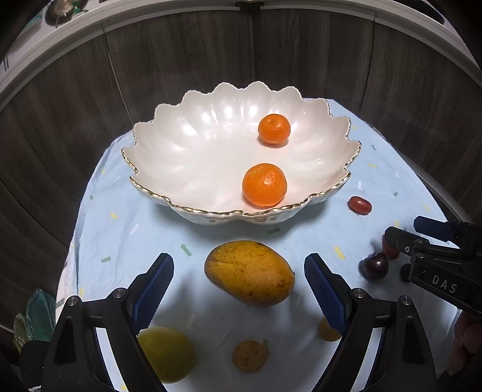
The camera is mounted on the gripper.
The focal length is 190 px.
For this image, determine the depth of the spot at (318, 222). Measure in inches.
roughly 7.2 inches
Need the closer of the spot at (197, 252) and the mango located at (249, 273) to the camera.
the mango located at (249, 273)
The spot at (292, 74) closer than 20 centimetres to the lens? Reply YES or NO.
NO
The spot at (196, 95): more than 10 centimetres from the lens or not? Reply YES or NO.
YES
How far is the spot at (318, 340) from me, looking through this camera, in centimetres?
roughly 11.2 centimetres
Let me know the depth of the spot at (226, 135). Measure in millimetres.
roughly 282 millimetres
